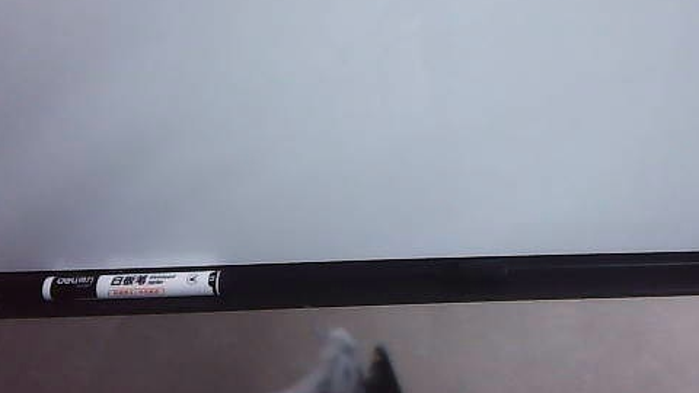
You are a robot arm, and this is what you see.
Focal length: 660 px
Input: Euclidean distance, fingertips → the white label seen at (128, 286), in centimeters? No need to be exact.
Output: 38 cm
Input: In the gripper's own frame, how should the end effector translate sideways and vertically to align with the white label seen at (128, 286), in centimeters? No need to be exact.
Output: 18 cm to the left, 22 cm down
